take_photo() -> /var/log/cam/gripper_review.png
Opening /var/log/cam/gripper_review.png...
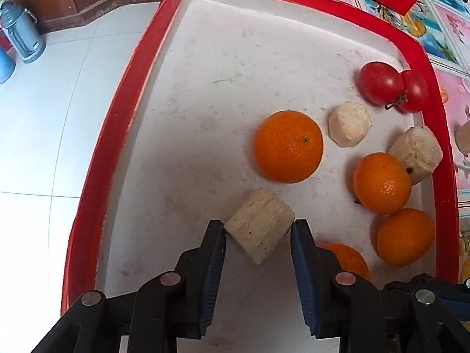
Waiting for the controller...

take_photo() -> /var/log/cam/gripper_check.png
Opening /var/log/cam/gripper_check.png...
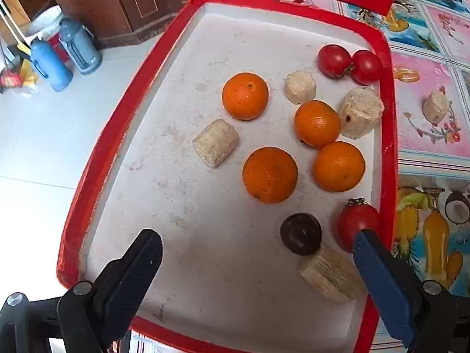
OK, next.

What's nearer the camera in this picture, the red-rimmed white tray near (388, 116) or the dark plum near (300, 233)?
the dark plum
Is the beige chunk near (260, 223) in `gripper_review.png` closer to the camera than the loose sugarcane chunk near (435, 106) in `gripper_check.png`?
yes
